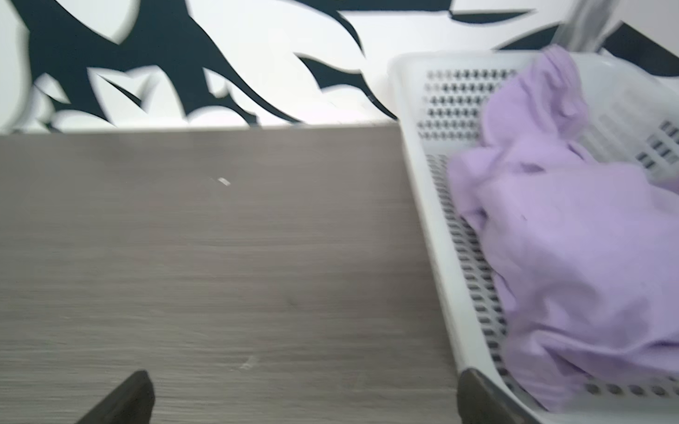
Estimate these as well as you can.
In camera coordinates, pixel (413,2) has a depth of 39.2 centimeters.
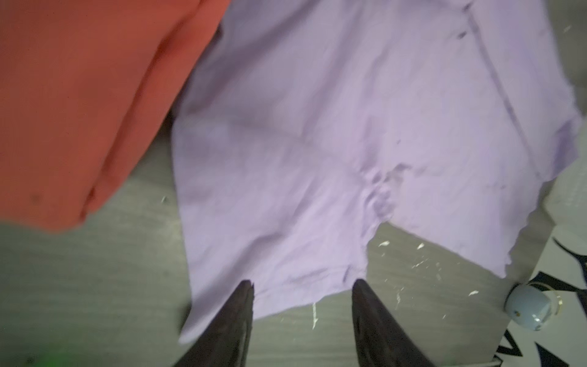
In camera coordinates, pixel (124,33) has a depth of 8.2 centimeters.
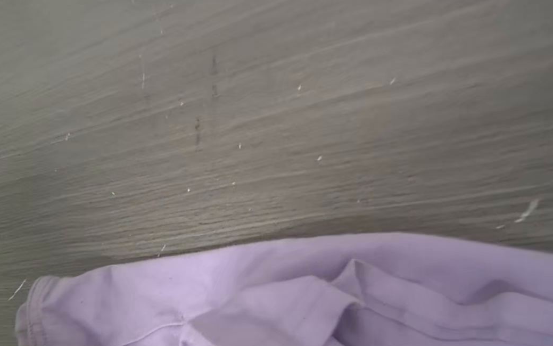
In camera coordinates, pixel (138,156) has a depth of 26.0 centimeters.
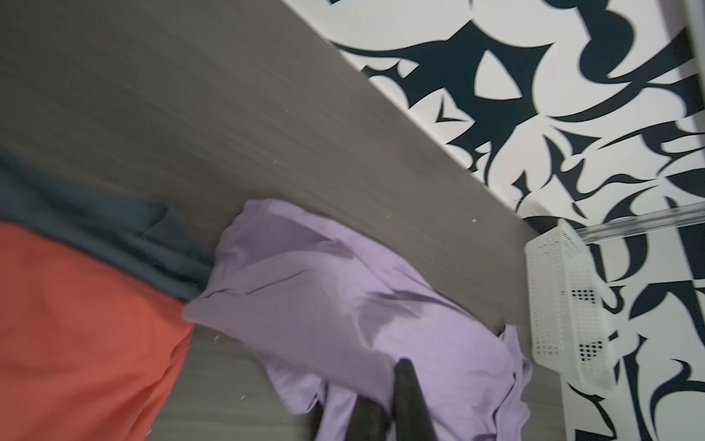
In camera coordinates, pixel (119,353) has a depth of 21.4 centimeters.
